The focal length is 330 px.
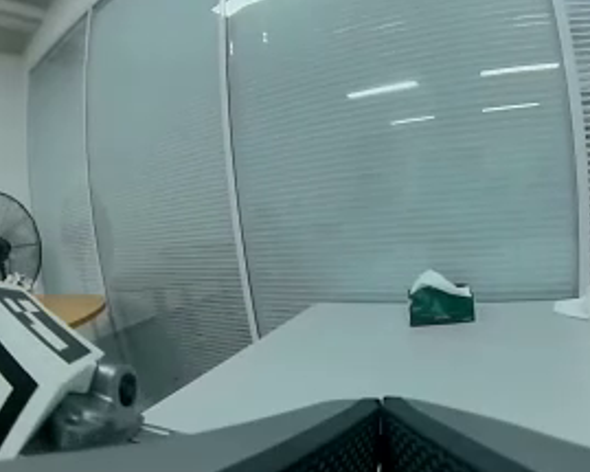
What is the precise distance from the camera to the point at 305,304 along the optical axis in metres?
1.094

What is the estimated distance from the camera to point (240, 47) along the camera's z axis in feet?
3.621

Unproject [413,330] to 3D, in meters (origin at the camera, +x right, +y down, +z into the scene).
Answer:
(0.261, 0.216, 0.699)

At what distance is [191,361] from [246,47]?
130.0 centimetres

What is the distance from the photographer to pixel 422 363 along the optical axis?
545 millimetres

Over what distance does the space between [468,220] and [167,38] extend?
54.10 inches

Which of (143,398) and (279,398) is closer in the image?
(279,398)

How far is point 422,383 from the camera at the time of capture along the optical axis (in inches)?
18.89

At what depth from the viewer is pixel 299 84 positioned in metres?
0.997

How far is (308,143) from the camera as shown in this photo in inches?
39.68

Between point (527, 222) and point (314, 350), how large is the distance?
610 millimetres

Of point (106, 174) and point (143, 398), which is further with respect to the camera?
point (143, 398)

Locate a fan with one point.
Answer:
(1,238)

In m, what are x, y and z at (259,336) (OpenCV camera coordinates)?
(-0.137, 0.371, 1.225)

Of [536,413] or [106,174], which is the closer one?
[536,413]

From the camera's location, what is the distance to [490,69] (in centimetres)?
69.3

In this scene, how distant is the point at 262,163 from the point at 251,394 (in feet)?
2.452

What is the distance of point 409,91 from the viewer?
0.819 m
